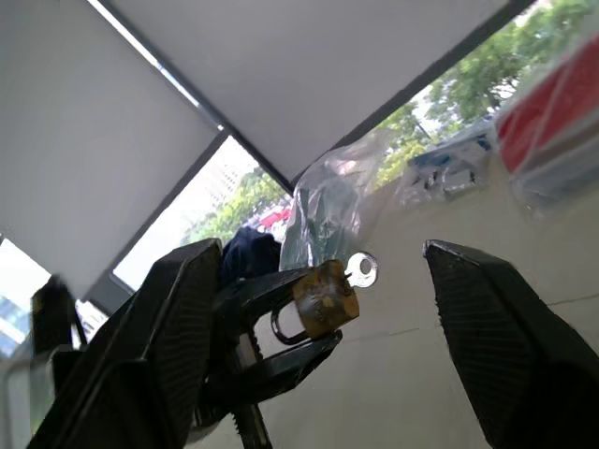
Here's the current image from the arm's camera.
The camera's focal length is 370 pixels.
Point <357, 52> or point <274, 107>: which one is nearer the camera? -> point <357, 52>
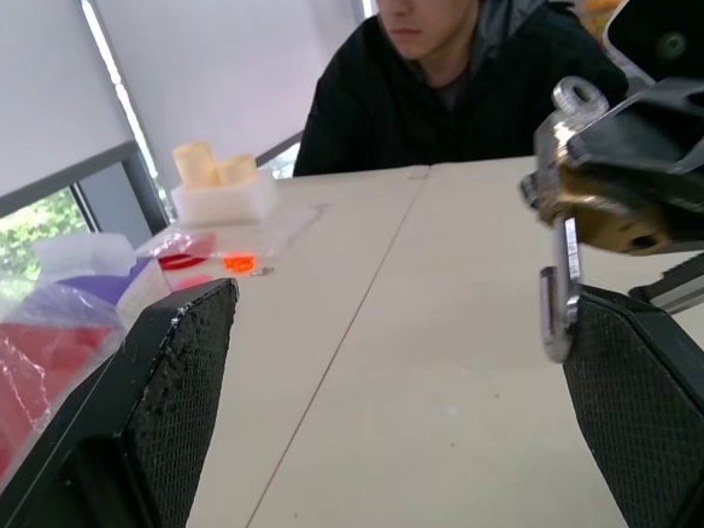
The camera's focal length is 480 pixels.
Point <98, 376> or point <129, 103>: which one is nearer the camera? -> point <98, 376>
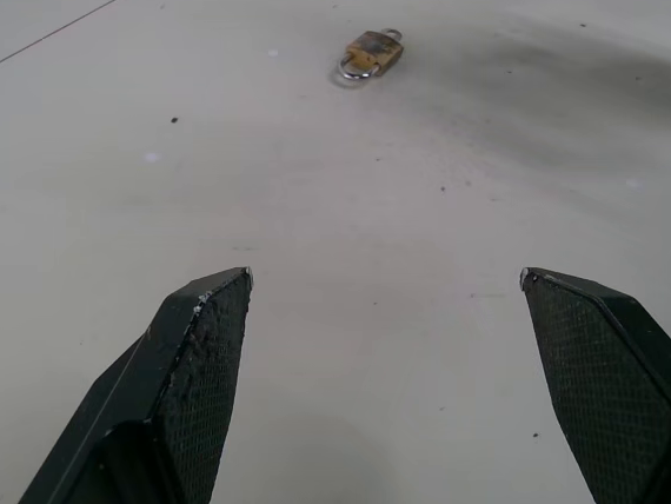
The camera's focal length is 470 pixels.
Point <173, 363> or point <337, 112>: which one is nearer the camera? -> point <173, 363>
